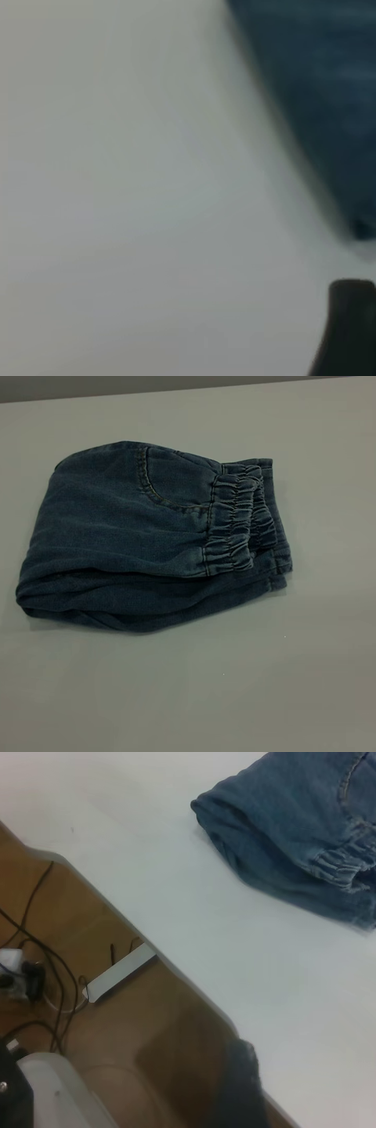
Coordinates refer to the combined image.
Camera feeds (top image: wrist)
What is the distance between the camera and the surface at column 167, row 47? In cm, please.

58.6

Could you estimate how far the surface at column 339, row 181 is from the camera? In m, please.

0.475

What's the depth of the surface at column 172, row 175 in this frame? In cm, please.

52.5

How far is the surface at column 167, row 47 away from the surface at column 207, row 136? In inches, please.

3.3

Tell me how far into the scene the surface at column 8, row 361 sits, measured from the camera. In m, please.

0.460

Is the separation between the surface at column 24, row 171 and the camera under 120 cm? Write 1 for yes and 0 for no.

1

